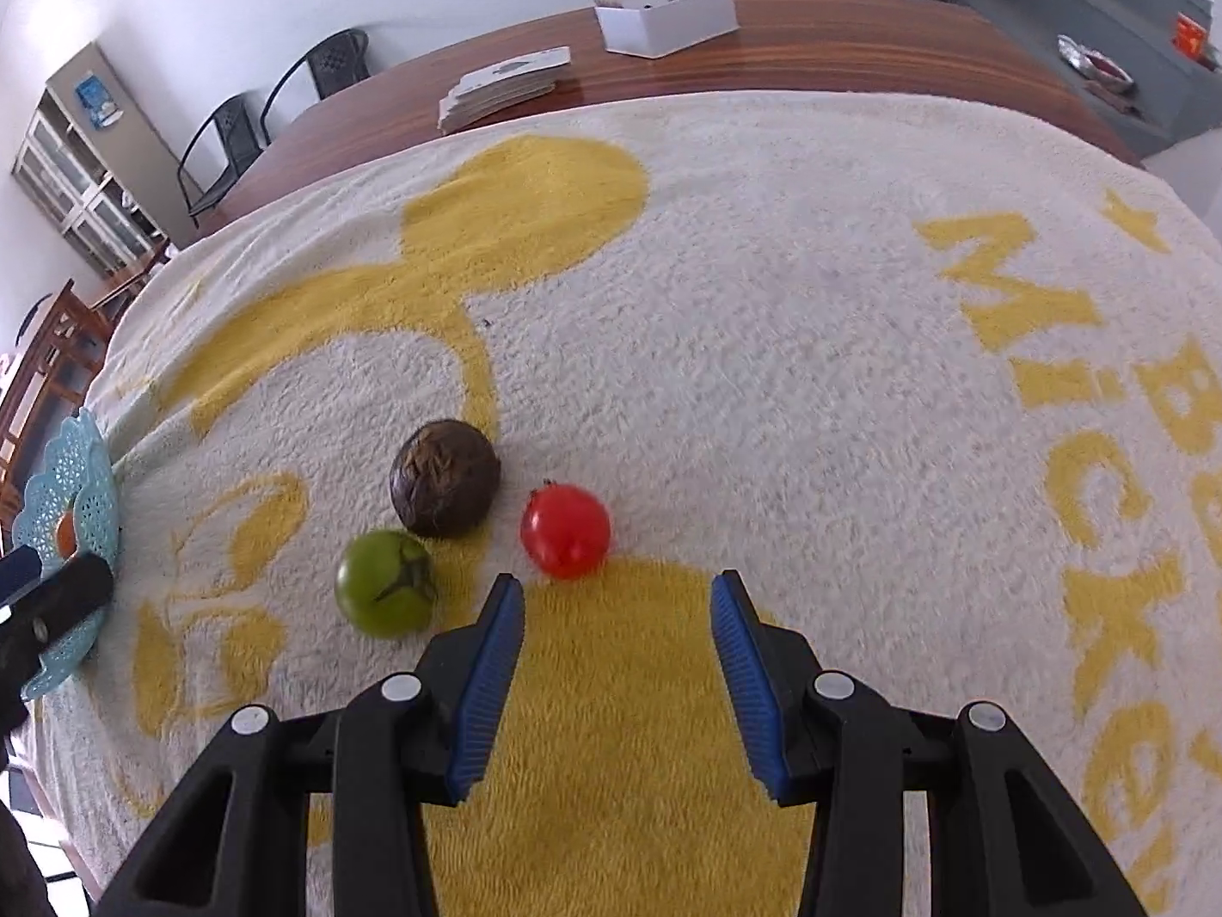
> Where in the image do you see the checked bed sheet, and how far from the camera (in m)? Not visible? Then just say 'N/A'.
N/A
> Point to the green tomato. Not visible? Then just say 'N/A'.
387,582
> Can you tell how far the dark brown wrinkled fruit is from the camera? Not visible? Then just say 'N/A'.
~0.158 meters.
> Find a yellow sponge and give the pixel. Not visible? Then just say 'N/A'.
N/A
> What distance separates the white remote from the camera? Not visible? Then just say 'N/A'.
N/A
